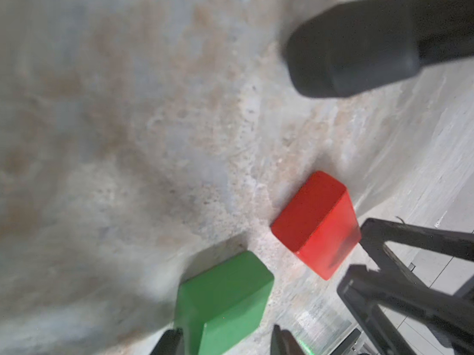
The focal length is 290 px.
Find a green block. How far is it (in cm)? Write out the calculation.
Position in the image: (221, 300)
Edge pixels: (185, 332), (268, 270)
Size in the image = √((268 - 185)² + (332 - 270)²) = 104 px
Actual size ≈ 3.3 cm
Distance from the camera = focal length × actual size / size in the image = 290 × 3.3 / 104 = 9.2 cm
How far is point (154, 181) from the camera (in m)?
0.065
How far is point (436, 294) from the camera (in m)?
0.127
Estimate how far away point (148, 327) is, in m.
0.093
